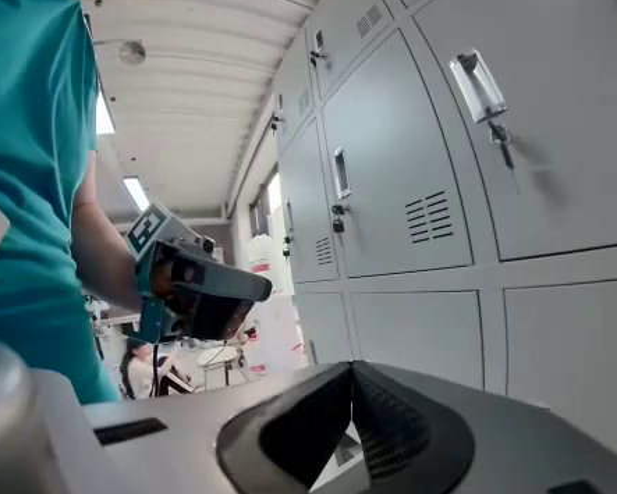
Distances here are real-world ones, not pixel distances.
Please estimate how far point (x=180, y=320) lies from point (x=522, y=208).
Best guess: 0.395 meters.
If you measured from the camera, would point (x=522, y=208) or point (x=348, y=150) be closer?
Point (x=522, y=208) is in front.
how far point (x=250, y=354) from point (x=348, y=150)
Looks like 1.910 meters.
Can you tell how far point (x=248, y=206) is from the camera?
Roughly 4.245 meters from the viewpoint.
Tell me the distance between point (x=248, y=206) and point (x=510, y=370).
It's about 4.444 meters.
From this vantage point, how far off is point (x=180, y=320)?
Its depth is about 0.227 meters.
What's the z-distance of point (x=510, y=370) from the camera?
Close to 0.147 meters.
